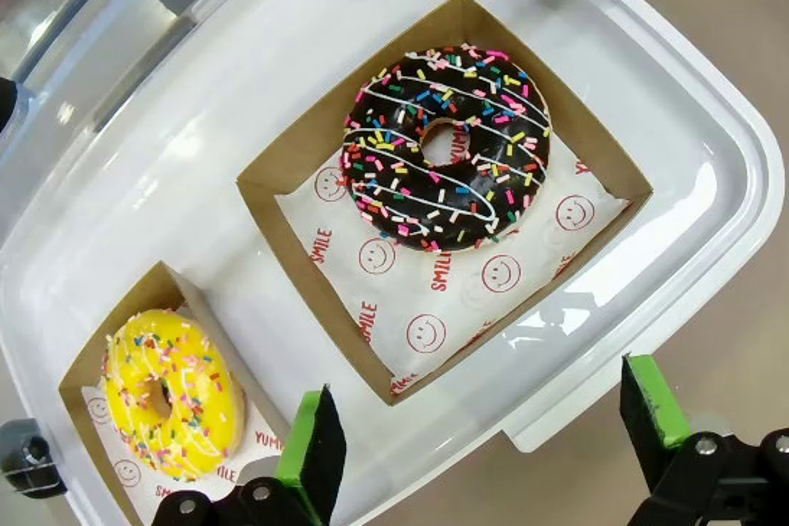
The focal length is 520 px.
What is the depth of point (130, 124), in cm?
29.0
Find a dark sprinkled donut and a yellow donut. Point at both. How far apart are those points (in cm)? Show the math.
Dark sprinkled donut: pixel (450, 206), depth ≈ 20.9 cm
Yellow donut: pixel (181, 425), depth ≈ 21.8 cm
Gap across the image ≈ 17.2 cm
Depth gap = 21.8 − 20.9 = 0.9 cm
Total distance = √(gap across the image² + depth gap²) = √(17.2² + 0.9²) = 17.2 cm
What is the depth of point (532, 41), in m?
0.256
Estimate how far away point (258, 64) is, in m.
0.282
